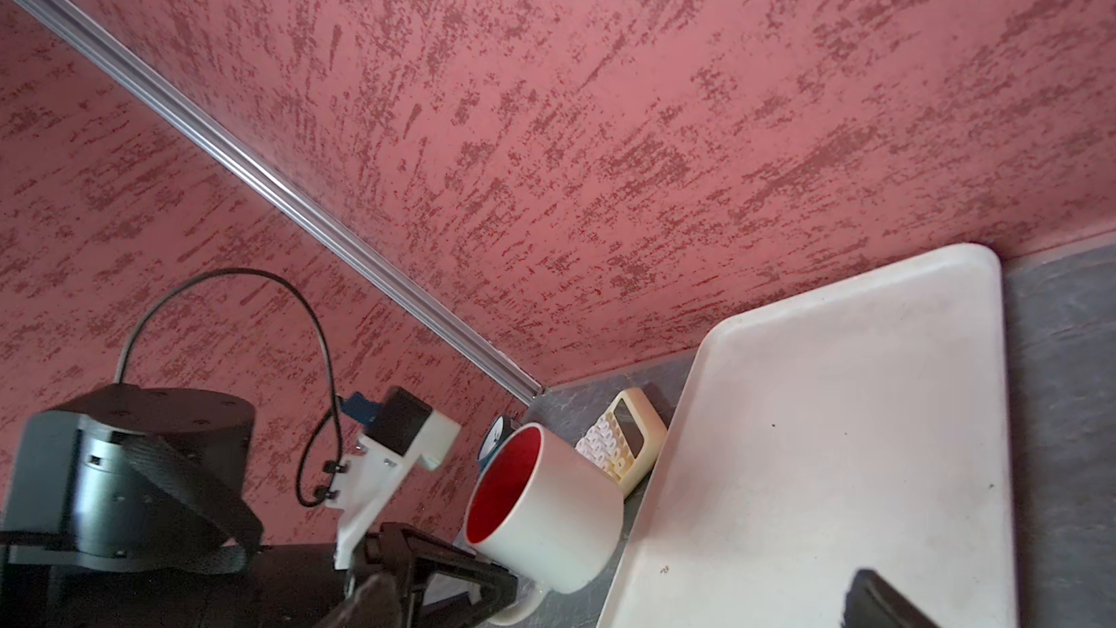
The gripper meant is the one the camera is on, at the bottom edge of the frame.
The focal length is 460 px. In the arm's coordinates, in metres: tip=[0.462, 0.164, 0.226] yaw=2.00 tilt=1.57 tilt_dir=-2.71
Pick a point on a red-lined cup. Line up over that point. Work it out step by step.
Red-lined cup: at (544, 514)
Where the gripper would land: below the picture
Gap right in the picture ≈ -0.121 m
Gap up in the picture ≈ 0.148 m
Picture right, in the arm's axes = (cos(yaw), sin(yaw)) = (cos(2.00), sin(2.00)) = (-0.416, 0.909)
Picture up, in the arm's axes = (-sin(yaw), cos(yaw)) = (-0.909, -0.416)
Move = gap right × picture right + gap up × picture up = -0.121 × (-0.416, 0.909) + 0.148 × (-0.909, -0.416) = (-0.084, -0.172) m
Goal = tip + move = (0.462, 0.164) + (-0.084, -0.172) = (0.378, -0.008) m
Length of the move = √((-0.084)² + (-0.172)²) = 0.191 m
Lined up to begin with (within 0.02 m)? 0.191 ≥ 0.02, so no
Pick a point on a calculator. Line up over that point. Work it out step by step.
Calculator: at (620, 444)
Where the gripper would land: below the picture
Gap right in the picture ≈ -0.152 m
Gap up in the picture ≈ 0.336 m
Picture right, in the arm's axes = (cos(yaw), sin(yaw)) = (cos(2.00), sin(2.00)) = (-0.416, 0.909)
Picture up, in the arm's axes = (-sin(yaw), cos(yaw)) = (-0.909, -0.416)
Move = gap right × picture right + gap up × picture up = -0.152 × (-0.416, 0.909) + 0.336 × (-0.909, -0.416) = (-0.242, -0.278) m
Goal = tip + move = (0.462, 0.164) + (-0.242, -0.278) = (0.220, -0.114) m
Length of the move = √((-0.242)² + (-0.278)²) = 0.369 m
Lined up to begin with (within 0.02 m)? 0.369 ≥ 0.02, so no
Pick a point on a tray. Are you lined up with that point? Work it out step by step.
Tray: at (837, 461)
Where the gripper would land: below the picture
Gap right in the picture ≈ 0.027 m
Gap up in the picture ≈ 0.181 m
Picture right, in the arm's axes = (cos(yaw), sin(yaw)) = (cos(2.00), sin(2.00)) = (-0.416, 0.909)
Picture up, in the arm's axes = (-sin(yaw), cos(yaw)) = (-0.909, -0.416)
Move = gap right × picture right + gap up × picture up = 0.027 × (-0.416, 0.909) + 0.181 × (-0.909, -0.416) = (-0.176, -0.051) m
Goal = tip + move = (0.462, 0.164) + (-0.176, -0.051) = (0.286, 0.113) m
Length of the move = √((-0.176)² + (-0.051)²) = 0.183 m
Lined up (within 0.02 m)? 0.183 ≥ 0.02, so no
